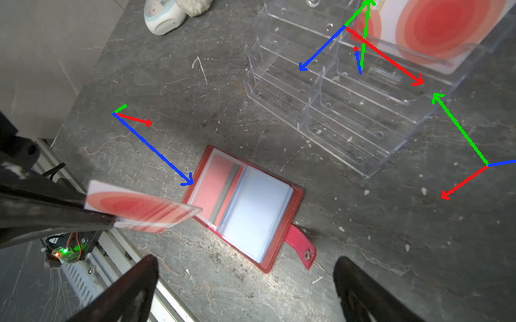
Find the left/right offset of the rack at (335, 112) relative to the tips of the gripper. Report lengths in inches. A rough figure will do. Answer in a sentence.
The left-right offset of the rack at (335, 112) with respect to the end effector is 5 in right.
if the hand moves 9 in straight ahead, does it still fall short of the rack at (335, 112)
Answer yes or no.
no
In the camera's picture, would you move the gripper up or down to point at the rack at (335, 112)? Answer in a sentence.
In the gripper's camera frame, the direction toward the rack at (335, 112) is up.
